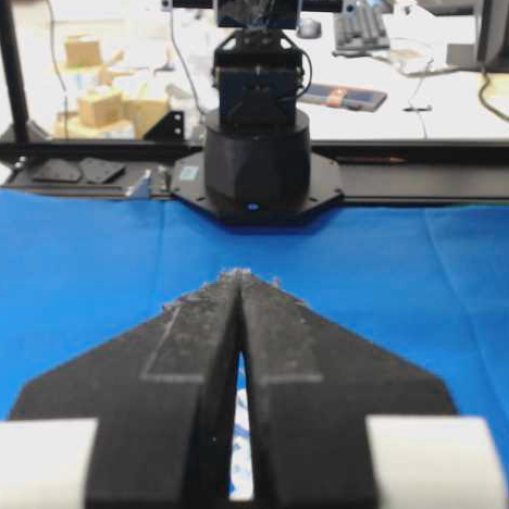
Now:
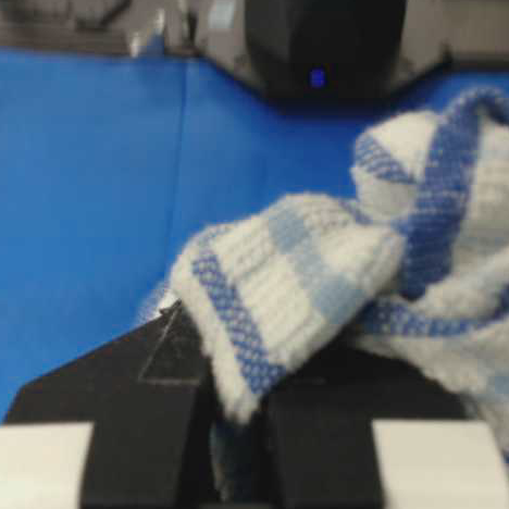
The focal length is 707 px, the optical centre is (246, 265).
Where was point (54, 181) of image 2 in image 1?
[72, 266]
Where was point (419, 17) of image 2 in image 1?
[322, 175]
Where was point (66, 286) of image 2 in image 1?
[81, 321]
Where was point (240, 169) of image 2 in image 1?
[201, 259]
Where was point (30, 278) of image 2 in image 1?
[56, 317]
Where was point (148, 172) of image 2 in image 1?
[137, 261]
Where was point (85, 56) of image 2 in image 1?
[93, 199]
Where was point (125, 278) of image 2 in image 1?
[121, 316]
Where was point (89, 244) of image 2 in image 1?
[97, 299]
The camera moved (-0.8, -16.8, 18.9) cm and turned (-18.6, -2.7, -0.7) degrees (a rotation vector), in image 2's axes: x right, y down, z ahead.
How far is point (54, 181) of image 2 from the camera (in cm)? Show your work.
In image 1: (72, 266)
Lens distortion: small
Without the rotation = (72, 266) rotated by (18.6, 2.7, 0.7) degrees = (100, 27)
Parallax in y = 27 − 181 = -154 px
Pixels from centre = 27 − 265 = -238 px
Depth = (focal length × move down − pixels from centre × move ahead) ÷ parallax = (707 × (-16.8) − (-238) × 18.9) ÷ (-154) = (-11877.6 − (-4498.2)) ÷ (-154) = -7379.4 ÷ (-154) = 47.9 cm
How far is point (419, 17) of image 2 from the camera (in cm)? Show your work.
In image 1: (322, 175)
Lens distortion: small
Without the rotation = (322, 175) rotated by (18.6, 2.7, 0.7) degrees = (369, -78)
Parallax in y = -78 − 17 = -95 px
Pixels from centre = -78 − 265 = -343 px
Depth = (focal length × move down − pixels from centre × move ahead) ÷ parallax = (707 × (-16.8) − (-343) × 18.9) ÷ (-95) = (-11877.6 − (-6482.7)) ÷ (-95) = -5394.9 ÷ (-95) = 56.8 cm
